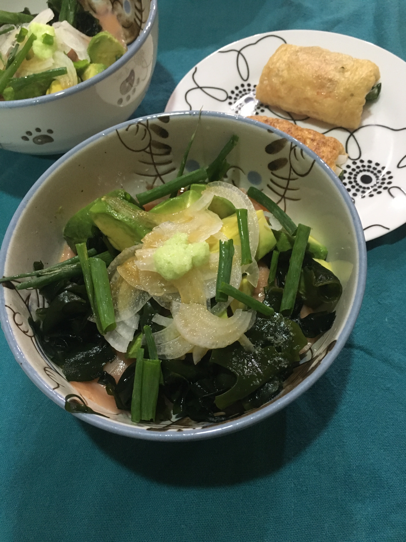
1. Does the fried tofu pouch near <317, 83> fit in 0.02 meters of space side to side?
no
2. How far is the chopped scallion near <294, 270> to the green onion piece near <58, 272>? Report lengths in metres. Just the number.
0.10
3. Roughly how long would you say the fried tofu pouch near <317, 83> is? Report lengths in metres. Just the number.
0.07
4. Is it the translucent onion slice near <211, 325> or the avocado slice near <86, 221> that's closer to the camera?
translucent onion slice
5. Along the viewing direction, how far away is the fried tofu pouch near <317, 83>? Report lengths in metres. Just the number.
0.30
